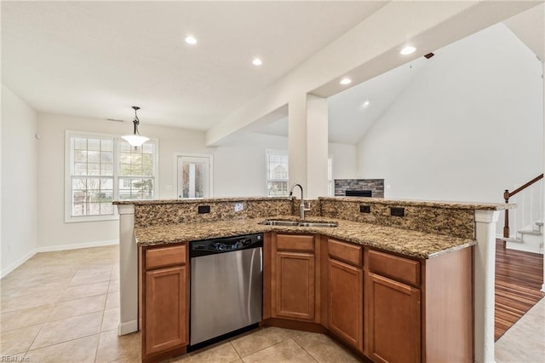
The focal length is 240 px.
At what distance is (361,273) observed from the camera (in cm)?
169

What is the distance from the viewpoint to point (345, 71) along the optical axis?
2.33 m

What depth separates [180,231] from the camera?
1965 mm

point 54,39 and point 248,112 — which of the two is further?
point 248,112

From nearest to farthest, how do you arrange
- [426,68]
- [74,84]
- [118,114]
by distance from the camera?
[74,84], [118,114], [426,68]

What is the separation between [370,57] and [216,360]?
8.90ft

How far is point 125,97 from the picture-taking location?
12.8 ft

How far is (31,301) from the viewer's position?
2.68m

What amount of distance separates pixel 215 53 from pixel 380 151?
247 inches

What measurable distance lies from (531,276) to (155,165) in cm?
688

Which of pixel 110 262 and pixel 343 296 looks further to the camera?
pixel 110 262

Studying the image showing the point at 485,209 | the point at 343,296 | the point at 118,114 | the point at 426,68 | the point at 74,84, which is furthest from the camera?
the point at 426,68

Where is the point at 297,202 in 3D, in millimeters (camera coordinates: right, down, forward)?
(303, 251, 2904)

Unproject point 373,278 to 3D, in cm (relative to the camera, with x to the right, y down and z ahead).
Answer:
(67, 64, 160)

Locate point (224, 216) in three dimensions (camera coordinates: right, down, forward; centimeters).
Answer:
(-50, 36, 251)

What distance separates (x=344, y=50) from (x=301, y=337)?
264 centimetres

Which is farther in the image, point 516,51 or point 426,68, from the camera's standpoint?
point 426,68

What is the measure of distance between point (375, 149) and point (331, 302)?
6.63 metres

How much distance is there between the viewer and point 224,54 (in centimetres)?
269

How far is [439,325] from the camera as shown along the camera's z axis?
140 cm

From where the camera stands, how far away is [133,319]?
217 cm

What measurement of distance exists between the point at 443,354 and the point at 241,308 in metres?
1.40

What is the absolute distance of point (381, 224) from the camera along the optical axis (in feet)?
7.13
